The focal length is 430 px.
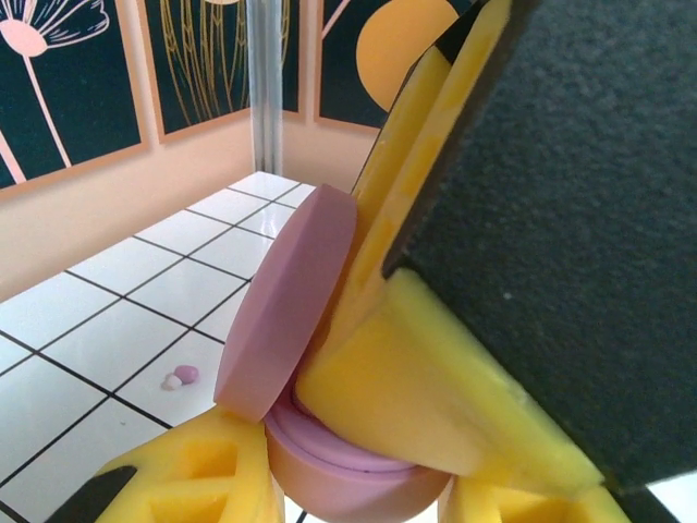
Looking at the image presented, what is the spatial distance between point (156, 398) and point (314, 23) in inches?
24.27

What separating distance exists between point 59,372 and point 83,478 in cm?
12.0

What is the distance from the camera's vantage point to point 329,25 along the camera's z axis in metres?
0.69

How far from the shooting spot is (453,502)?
2.36 inches

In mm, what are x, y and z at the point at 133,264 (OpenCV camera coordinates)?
(-267, 0, 537)

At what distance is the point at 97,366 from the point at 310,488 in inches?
15.97

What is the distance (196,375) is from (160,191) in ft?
1.16

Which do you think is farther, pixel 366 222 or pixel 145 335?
pixel 145 335

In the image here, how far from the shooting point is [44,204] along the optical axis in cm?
48.6

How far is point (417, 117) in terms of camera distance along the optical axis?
7.9 cm

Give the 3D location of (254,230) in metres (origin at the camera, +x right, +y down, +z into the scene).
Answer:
(-0.135, -0.049, 0.632)

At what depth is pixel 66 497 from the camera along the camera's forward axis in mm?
301

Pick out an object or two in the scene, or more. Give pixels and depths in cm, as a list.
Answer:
- lilac charging case (349, 479): 6.6 cm
- metal post (265, 87): 76.8 cm

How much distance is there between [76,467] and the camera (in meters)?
0.32

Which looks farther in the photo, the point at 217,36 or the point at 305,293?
the point at 217,36

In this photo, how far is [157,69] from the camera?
0.57 m

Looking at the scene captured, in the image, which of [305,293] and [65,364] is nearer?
[305,293]

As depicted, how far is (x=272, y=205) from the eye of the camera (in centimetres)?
70.4
